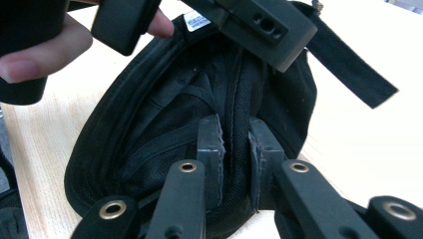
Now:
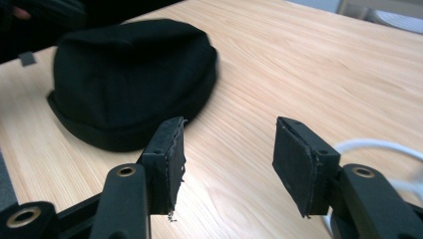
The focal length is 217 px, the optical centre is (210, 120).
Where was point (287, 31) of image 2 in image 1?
[358, 27]
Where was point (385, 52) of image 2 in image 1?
out of view
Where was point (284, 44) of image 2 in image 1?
[356, 43]
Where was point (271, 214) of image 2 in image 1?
out of view
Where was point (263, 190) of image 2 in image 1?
out of view
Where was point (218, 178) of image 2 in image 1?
hidden
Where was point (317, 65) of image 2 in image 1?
[402, 76]
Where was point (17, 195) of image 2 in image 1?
[23, 206]
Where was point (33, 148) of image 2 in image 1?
[47, 140]
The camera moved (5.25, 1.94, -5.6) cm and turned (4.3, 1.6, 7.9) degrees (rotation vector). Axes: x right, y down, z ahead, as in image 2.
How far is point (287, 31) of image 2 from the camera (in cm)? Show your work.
In image 1: (358, 27)
Lens distortion: small
With the camera's turn undone = (358, 27) rotated by (-4.3, -1.6, -7.9) degrees = (333, 29)
Parallax in x = 333 - 287 = 46 px
Pixels from centre = 333 - 210 = 123 px
Depth = (focal length * move right - pixels from centre * move ahead) / parallax = (217 * 5.25 - 123 * (-5.6)) / 46 = (1139.25 - (-688.8)) / 46 = 1828.05 / 46 = 39.7 cm
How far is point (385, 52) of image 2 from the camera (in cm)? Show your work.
In image 1: out of view, so can't triangulate
Estimated depth ~ 34.0 cm
